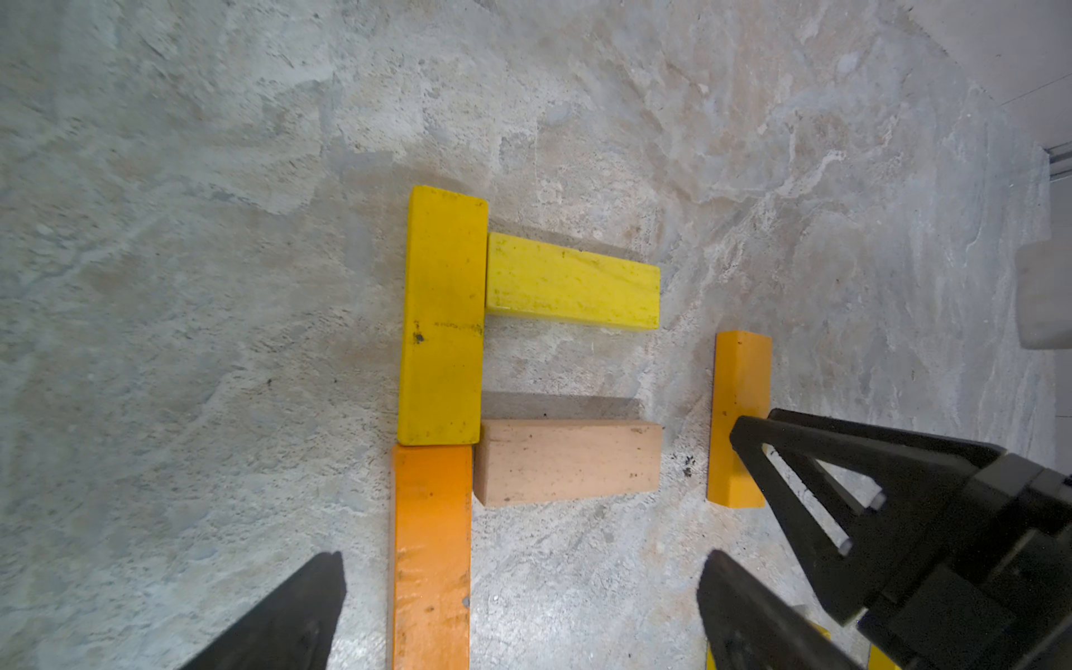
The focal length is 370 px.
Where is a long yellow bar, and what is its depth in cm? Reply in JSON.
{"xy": [742, 350], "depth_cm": 20.0}
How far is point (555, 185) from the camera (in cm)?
17.4
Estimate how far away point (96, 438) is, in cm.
11.0
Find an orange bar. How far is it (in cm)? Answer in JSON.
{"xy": [433, 470], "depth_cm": 13.6}
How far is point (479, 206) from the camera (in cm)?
14.4
